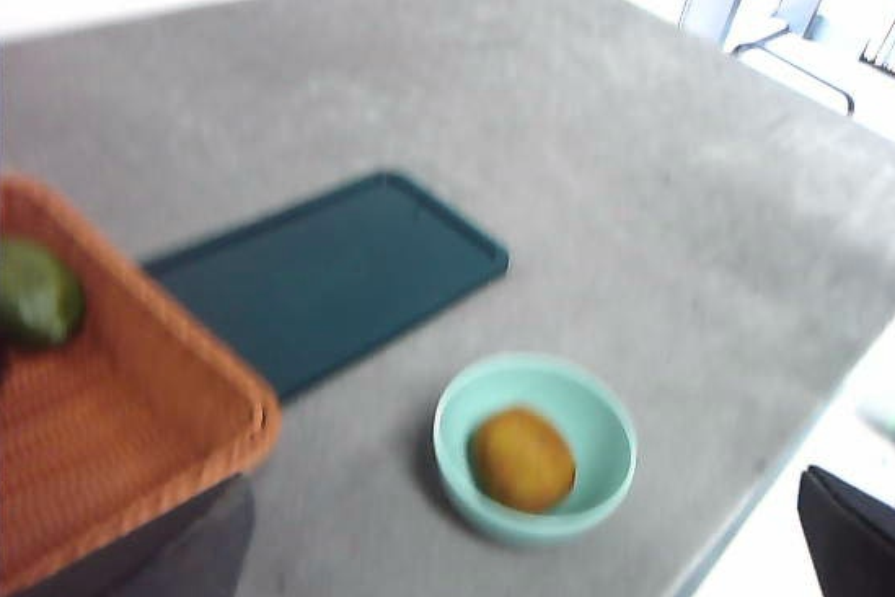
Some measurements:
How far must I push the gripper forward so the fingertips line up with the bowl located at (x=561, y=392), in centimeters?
32.7
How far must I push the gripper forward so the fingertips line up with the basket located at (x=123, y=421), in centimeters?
27.9
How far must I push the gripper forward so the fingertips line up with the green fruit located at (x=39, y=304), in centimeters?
29.5
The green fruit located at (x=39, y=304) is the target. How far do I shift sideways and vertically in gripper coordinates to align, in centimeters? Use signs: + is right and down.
(-28.1, 7.3)
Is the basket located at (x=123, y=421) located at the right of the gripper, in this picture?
No.
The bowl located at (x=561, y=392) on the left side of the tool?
No.
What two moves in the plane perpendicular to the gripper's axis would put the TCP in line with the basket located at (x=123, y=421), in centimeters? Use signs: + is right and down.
(-23.8, 14.0)
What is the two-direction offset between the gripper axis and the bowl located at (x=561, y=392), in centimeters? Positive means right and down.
(2.0, 14.6)
